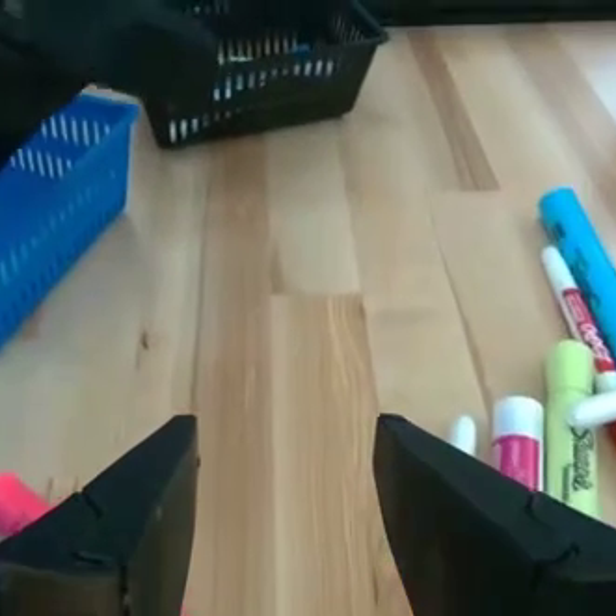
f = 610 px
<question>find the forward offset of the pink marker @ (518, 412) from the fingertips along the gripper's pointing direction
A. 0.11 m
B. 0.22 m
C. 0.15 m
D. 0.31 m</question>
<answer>A</answer>
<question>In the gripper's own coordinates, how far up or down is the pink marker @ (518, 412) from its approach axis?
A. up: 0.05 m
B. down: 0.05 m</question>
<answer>B</answer>
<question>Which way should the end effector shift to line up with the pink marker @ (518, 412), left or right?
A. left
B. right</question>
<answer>B</answer>
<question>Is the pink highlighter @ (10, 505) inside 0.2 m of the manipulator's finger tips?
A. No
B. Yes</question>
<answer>B</answer>
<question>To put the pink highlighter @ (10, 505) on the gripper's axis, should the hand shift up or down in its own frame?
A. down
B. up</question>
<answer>A</answer>
